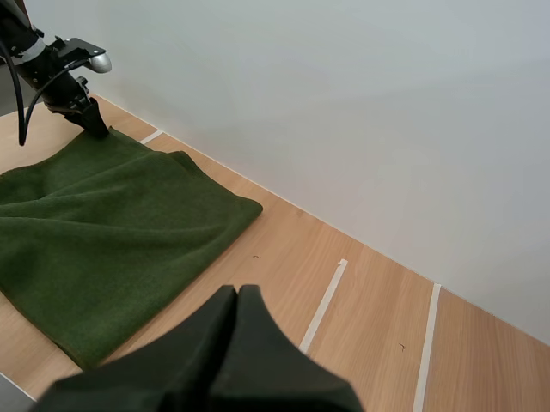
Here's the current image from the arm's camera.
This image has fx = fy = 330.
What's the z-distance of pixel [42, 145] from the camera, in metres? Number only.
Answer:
0.579
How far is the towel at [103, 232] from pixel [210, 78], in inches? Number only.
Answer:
11.8
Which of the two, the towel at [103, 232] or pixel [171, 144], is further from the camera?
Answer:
pixel [171, 144]
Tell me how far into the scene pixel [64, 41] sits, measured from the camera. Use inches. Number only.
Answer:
20.2
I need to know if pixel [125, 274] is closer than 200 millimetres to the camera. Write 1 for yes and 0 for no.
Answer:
0
